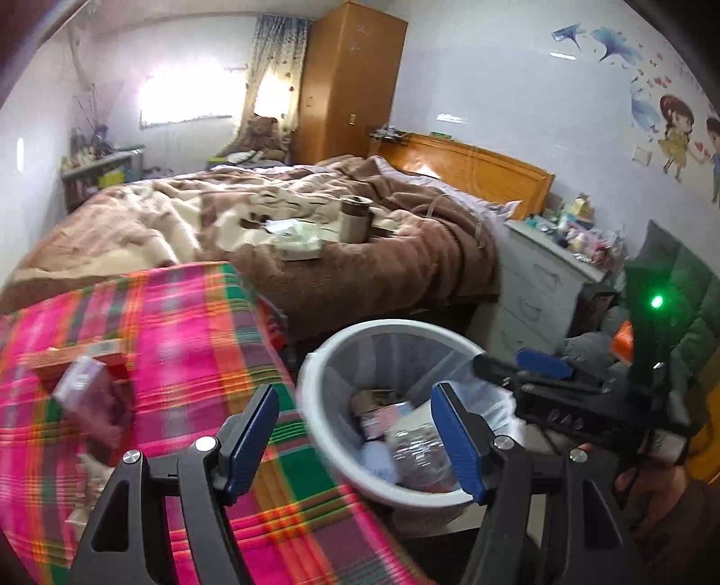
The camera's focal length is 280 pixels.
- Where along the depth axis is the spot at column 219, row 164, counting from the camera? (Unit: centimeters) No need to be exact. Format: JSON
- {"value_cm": 181}
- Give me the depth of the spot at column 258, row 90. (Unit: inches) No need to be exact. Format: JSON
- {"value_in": 68}
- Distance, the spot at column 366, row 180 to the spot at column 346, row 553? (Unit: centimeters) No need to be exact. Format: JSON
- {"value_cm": 139}
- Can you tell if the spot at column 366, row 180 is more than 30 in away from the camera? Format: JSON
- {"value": true}
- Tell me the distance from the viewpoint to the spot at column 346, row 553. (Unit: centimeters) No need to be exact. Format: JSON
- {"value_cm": 14}
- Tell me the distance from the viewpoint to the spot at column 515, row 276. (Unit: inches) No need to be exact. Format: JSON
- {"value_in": 34}
